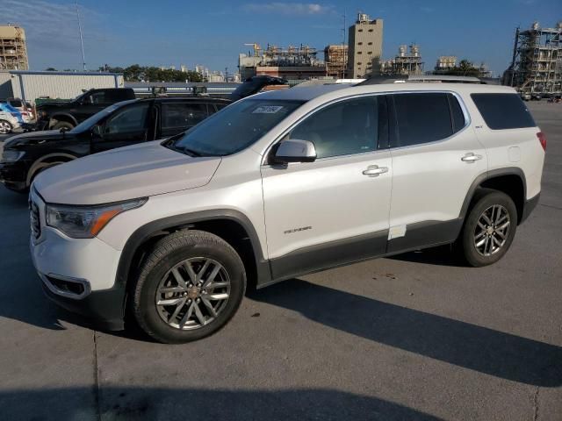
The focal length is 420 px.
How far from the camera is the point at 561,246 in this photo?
496 cm

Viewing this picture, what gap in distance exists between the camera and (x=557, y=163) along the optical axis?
10719mm

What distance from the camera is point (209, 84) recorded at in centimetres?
3688

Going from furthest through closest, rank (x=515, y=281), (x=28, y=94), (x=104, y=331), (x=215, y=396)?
1. (x=28, y=94)
2. (x=515, y=281)
3. (x=104, y=331)
4. (x=215, y=396)

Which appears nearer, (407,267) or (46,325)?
(46,325)

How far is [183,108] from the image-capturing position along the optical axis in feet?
23.5

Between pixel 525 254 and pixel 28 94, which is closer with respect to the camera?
pixel 525 254

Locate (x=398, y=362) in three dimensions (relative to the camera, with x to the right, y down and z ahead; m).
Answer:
(0.78, 1.01, 2.83)

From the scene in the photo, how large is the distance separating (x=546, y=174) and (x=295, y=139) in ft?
27.9

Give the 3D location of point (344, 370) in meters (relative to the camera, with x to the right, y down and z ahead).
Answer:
(0.41, 1.04, 2.74)

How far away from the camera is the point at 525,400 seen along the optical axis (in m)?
2.46

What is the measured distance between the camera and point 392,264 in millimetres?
4453

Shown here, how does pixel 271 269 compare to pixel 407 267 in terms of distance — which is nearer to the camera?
pixel 271 269

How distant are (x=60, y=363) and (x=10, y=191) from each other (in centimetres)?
641

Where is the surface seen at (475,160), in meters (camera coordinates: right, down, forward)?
(1.84, -0.48, 4.01)

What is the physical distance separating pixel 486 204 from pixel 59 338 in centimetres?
392

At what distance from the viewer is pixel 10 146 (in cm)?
671

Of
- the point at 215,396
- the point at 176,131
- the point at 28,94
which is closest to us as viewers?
the point at 215,396

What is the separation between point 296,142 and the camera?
3.04m

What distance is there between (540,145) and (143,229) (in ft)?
13.5

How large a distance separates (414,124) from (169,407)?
9.78 feet

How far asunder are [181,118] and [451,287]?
5.06 metres

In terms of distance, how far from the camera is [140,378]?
2.69 meters
